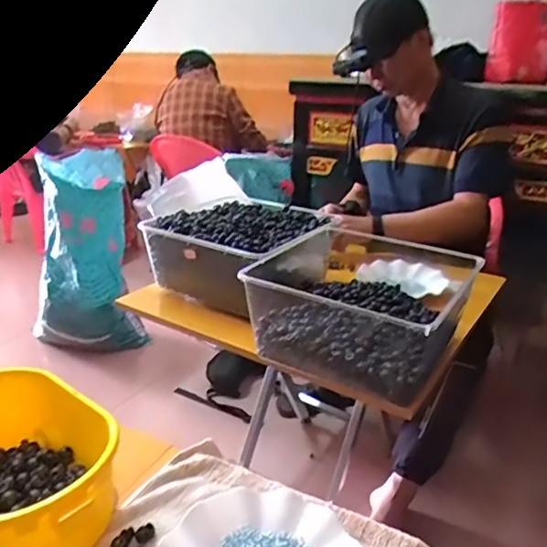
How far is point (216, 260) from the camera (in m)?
0.964
